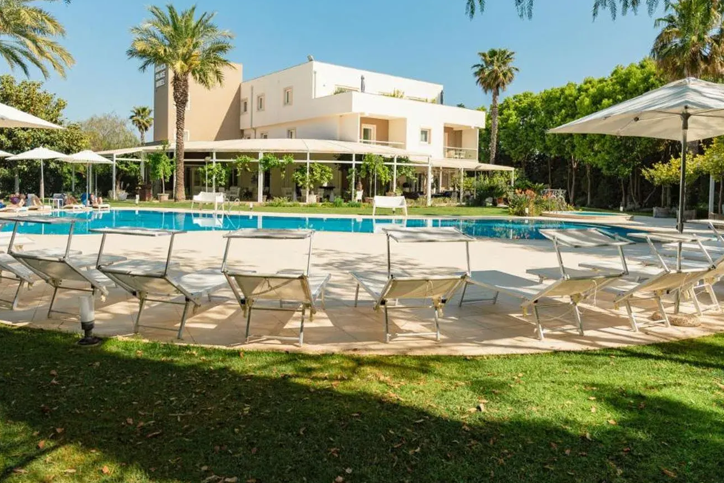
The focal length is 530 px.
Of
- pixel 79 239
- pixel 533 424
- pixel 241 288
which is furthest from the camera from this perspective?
pixel 79 239

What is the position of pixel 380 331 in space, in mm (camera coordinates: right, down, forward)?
(179, 895, 5479)

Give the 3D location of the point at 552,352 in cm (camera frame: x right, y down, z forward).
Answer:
(171, 98, 502)

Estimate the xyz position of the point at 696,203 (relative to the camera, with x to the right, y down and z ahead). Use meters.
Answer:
(17.92, -2.17, 29.55)

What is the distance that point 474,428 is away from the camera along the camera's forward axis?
3457 mm

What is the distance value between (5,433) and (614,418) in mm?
3791

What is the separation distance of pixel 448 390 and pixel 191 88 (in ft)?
124

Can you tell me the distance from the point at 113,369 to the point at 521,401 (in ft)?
10.1

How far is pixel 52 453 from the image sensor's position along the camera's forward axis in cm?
294

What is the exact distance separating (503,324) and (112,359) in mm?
3918

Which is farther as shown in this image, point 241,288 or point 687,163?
point 687,163

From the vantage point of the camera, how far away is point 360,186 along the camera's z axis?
1198 inches

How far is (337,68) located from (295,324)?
106ft

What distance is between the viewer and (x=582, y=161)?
122 ft

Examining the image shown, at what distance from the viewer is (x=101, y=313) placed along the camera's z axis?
5.76 m

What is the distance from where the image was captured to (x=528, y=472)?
302 centimetres

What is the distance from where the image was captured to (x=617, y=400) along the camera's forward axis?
3989mm

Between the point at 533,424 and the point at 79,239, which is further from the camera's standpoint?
the point at 79,239

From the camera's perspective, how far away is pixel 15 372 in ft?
13.1

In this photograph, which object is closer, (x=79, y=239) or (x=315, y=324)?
(x=315, y=324)

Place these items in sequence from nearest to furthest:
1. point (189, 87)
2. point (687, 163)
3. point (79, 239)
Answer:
1. point (79, 239)
2. point (687, 163)
3. point (189, 87)

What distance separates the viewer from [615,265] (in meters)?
9.91

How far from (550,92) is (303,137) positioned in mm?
17344
